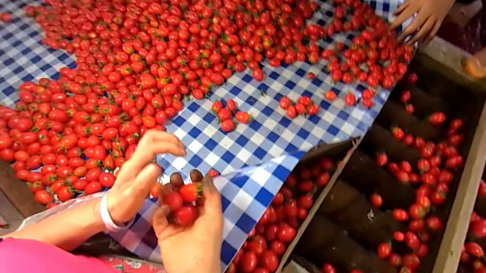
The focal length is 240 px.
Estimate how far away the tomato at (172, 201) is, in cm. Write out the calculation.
Endpoints: (167, 193), (178, 209)
True size: about 2.5 cm
Apparent size = sqrt((178 - 167)^2 + (209 - 193)^2) = 19 px
Depth = focal length * true size / apparent size = 240 * 2.5 / 19 = 31.6 cm
